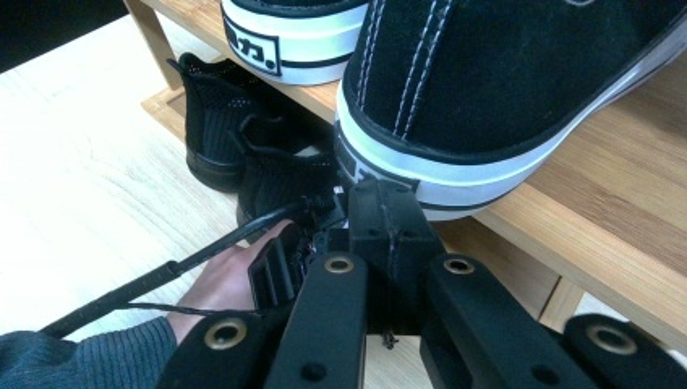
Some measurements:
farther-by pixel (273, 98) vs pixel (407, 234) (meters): 0.191
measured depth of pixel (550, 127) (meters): 0.105
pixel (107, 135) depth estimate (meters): 0.379
